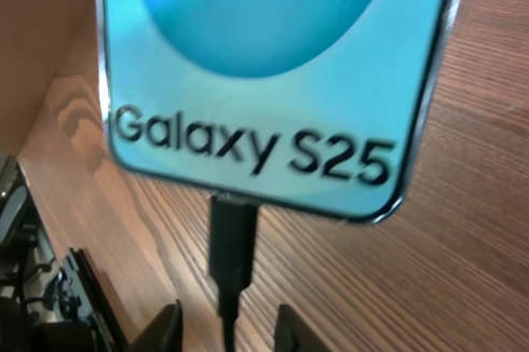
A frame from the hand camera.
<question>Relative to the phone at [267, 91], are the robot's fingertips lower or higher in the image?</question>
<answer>The robot's fingertips are lower in the image.</answer>
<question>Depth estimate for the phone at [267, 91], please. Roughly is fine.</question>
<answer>It's about 7 centimeters away.</answer>
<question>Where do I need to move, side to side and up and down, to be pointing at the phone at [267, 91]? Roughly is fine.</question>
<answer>Shift 1 centimeter right and 6 centimeters up.</answer>
